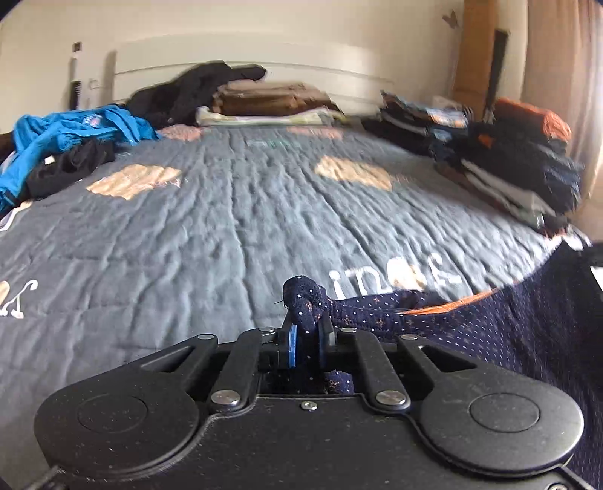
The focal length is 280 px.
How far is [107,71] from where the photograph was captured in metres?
1.033

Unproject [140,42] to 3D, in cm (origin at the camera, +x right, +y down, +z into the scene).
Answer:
(-89.6, -110.5, 99.2)

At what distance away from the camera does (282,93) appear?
3.503 ft

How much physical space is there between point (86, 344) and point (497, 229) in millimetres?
664

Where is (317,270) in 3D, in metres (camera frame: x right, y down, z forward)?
(0.010, 0.024, 0.321)

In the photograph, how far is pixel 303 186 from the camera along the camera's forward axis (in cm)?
54.0

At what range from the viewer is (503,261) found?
389 millimetres

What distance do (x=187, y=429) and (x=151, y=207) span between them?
0.434m

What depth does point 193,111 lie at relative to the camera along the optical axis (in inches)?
37.77

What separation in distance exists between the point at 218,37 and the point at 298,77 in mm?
508

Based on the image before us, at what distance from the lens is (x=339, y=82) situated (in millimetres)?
1433

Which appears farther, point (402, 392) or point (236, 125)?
point (236, 125)

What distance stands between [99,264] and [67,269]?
0.161ft

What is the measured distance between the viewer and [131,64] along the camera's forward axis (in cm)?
103.3

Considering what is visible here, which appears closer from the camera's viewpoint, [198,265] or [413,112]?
[198,265]

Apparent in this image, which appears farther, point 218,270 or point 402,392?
point 218,270

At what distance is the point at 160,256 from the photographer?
0.302m
